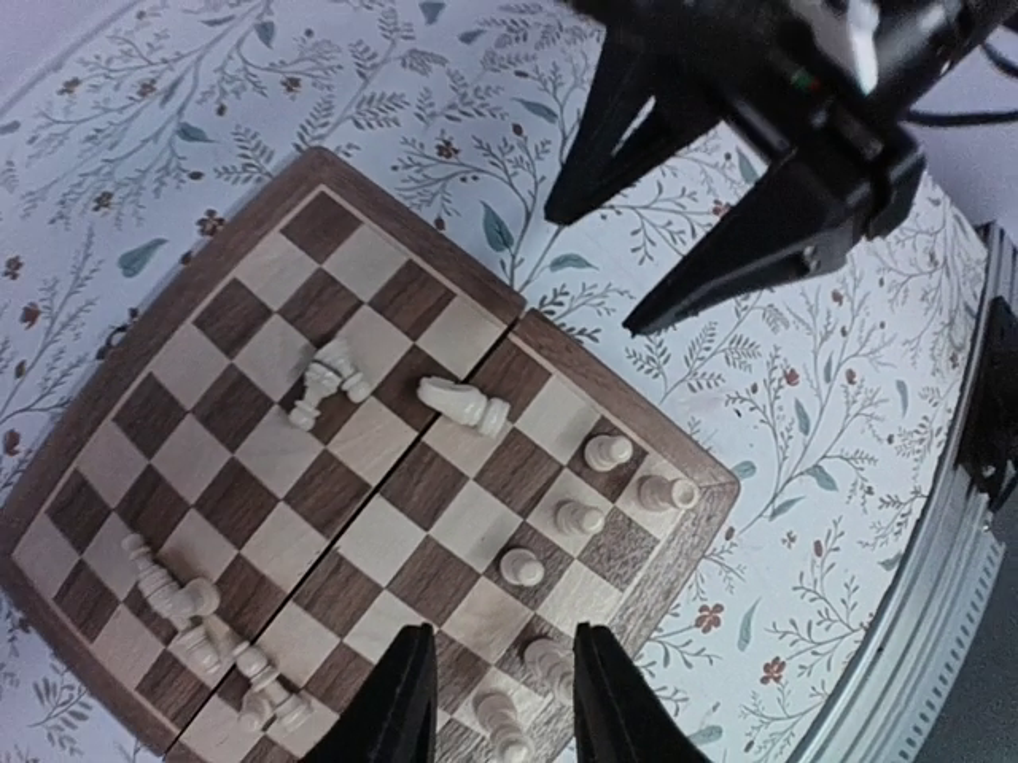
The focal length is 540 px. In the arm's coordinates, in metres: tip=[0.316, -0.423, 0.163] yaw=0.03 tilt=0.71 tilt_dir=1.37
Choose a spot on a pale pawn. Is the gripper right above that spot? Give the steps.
Pale pawn: pixel (578, 517)
Spot straight below the gripper: (447, 569)
Gap right in the image ≈ 0.058 m
Gap up in the image ≈ 0.022 m
Image right, in the arm's axes = (cos(yaw), sin(yaw)) = (cos(0.03), sin(0.03)) = (1.000, 0.030)
Image up, in the arm's axes = (-sin(yaw), cos(yaw)) = (-0.030, 1.000)
Move = gap right * image right + gap up * image up = 0.058 * (1.000, 0.030) + 0.022 * (-0.030, 1.000) = (0.057, 0.024) m
Goal = tip + move = (0.316, -0.423) + (0.057, 0.024) = (0.373, -0.399) m
Length of the move = sqrt(0.057^2 + 0.024^2) = 0.062 m
Lined up (within 0.02 m)? 0.062 >= 0.02, so no
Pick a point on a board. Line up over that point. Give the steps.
Board: pixel (361, 525)
Spot straight below the gripper: (447, 569)
Gap right in the image ≈ -0.036 m
Gap up in the image ≈ 0.018 m
Image right, in the arm's axes = (cos(yaw), sin(yaw)) = (cos(0.03), sin(0.03)) = (1.000, 0.030)
Image up, in the arm's axes = (-sin(yaw), cos(yaw)) = (-0.030, 1.000)
Move = gap right * image right + gap up * image up = -0.036 * (1.000, 0.030) + 0.018 * (-0.030, 1.000) = (-0.037, 0.017) m
Goal = tip + move = (0.316, -0.423) + (-0.037, 0.017) = (0.279, -0.406) m
Length of the move = sqrt((-0.037)^2 + 0.017^2) = 0.041 m
Lined up before the move (within 0.02 m)? 0.041 >= 0.02, so no
